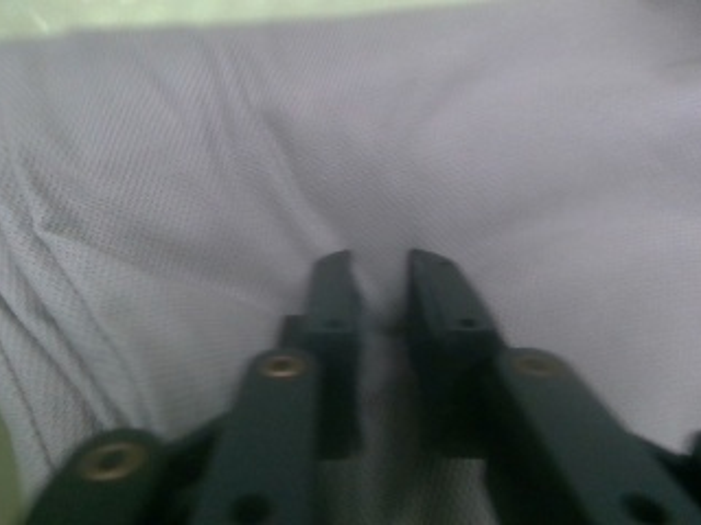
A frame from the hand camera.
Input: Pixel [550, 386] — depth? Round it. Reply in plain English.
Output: The picture puts pixel [550, 386] at a depth of 3 in.
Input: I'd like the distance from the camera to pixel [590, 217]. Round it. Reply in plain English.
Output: The camera is separated from pixel [590, 217] by 5 in.
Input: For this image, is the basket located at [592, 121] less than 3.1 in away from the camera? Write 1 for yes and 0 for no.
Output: I'd need a view that shows the basket, and this one doesn't.
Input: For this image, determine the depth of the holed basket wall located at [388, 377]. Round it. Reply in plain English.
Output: No holed basket wall in view, so I can't say.
